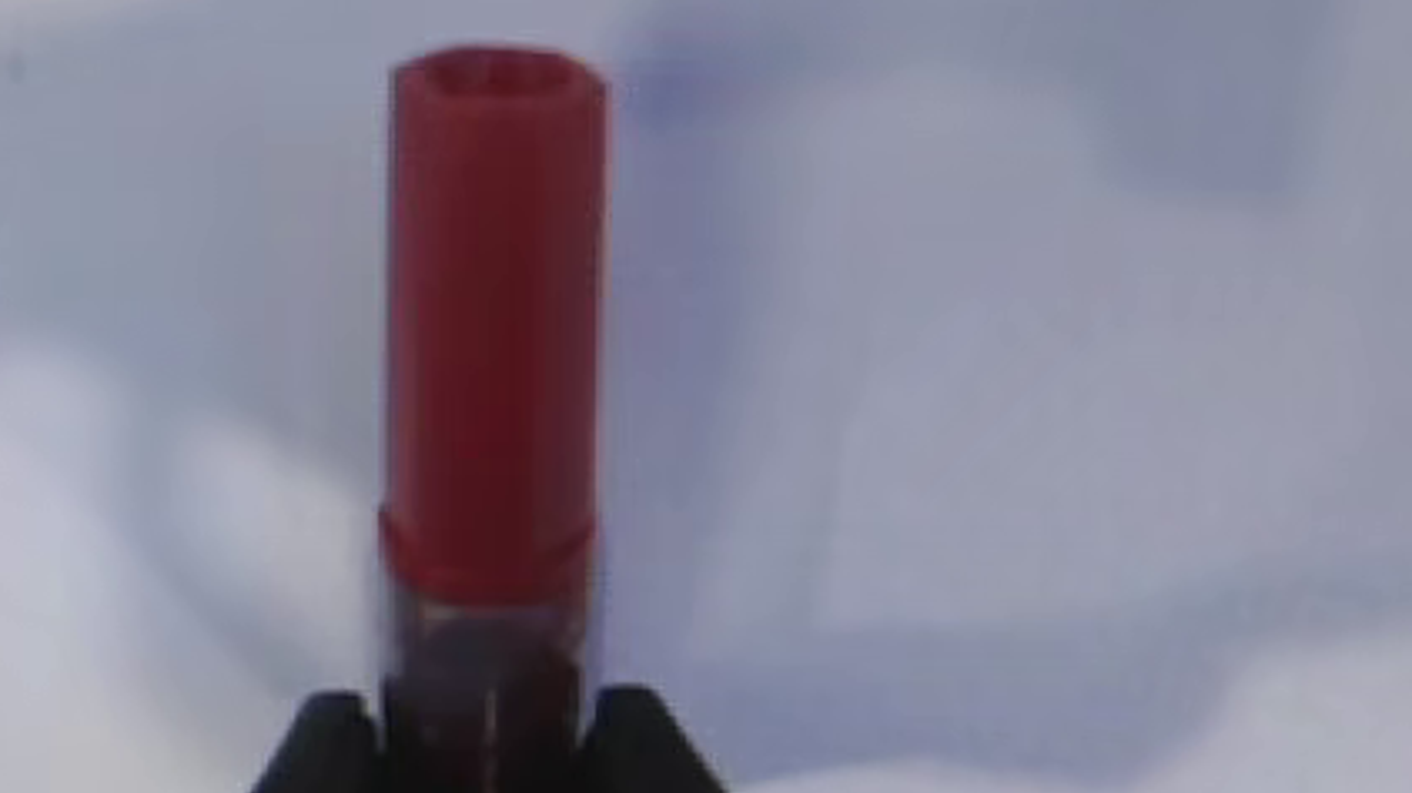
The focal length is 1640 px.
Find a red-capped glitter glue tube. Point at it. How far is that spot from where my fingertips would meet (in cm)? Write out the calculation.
Where the fingertips would meet: at (469, 741), depth ≈ 12.1 cm
Red-capped glitter glue tube: at (496, 142), depth ≈ 9.0 cm
Ahead = object depth - fingertip depth = 9.0 - 12.1 = -3.1 cm
Right of the fingertips ≈ 0.2 cm
Down from the fingertips ≈ -3.9 cm
Distance = √(ahead² + right² + down²) = √((-3.1)² + 0.2² + (-3.9)²) = 5.0 cm
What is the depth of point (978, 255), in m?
0.11
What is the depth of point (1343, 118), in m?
0.10
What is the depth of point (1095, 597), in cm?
11.8
